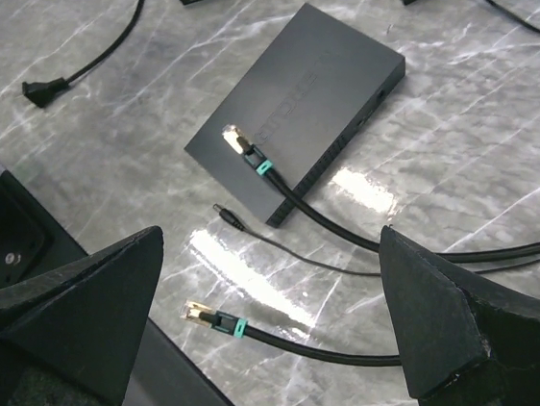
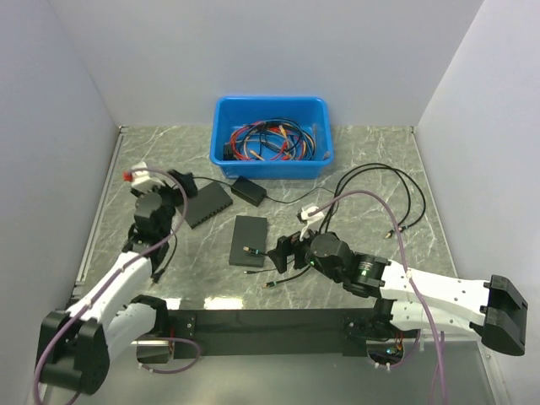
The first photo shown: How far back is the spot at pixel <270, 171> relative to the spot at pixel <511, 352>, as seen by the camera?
19.7 centimeters
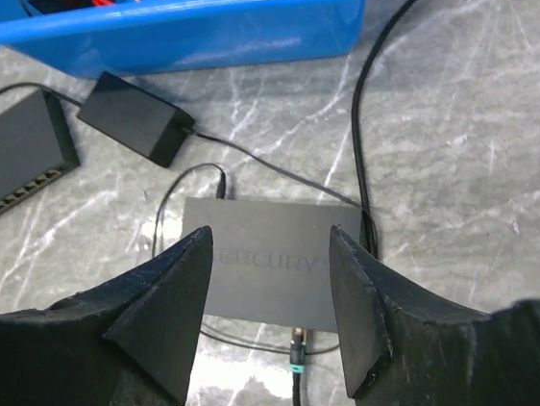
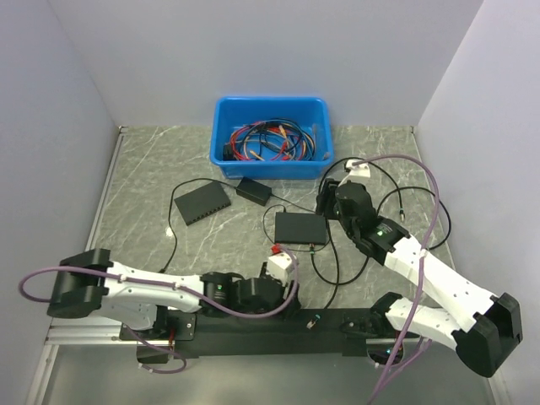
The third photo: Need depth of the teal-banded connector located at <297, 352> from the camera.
30.2 centimeters
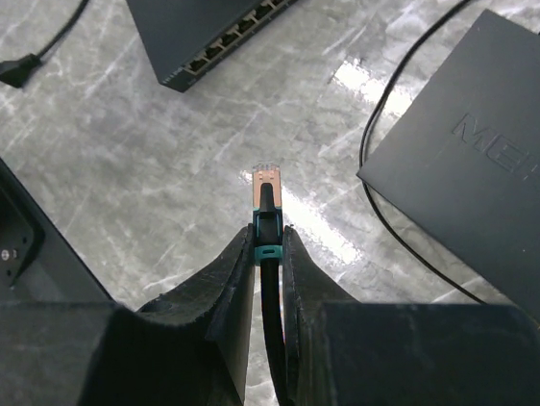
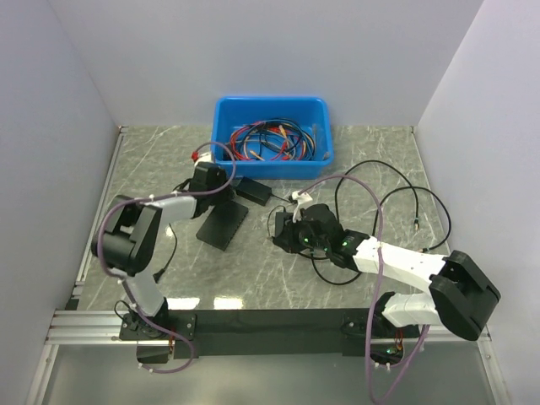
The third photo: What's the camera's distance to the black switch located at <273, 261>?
31.2 centimeters
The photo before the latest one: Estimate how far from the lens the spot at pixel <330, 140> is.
23.1 centimeters
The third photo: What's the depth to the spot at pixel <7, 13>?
37.1 centimeters
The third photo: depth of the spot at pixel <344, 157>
34.0 centimeters
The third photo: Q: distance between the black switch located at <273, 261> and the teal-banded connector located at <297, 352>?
7.4 centimeters
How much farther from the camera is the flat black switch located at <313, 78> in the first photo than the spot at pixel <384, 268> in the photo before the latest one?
7.2 centimeters
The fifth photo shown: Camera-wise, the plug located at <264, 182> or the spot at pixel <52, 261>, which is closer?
the plug located at <264, 182>
